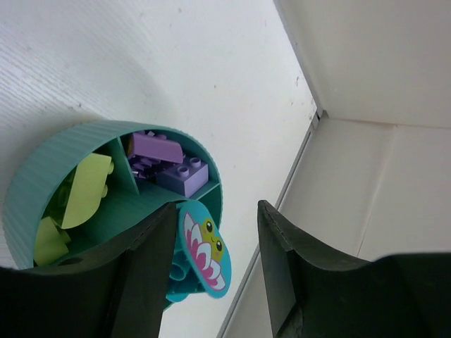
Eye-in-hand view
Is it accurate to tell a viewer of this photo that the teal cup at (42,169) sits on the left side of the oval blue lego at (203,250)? yes
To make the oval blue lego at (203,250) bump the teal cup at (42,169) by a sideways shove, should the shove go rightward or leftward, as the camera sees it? leftward
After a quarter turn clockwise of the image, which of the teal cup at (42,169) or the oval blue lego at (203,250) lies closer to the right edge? the teal cup
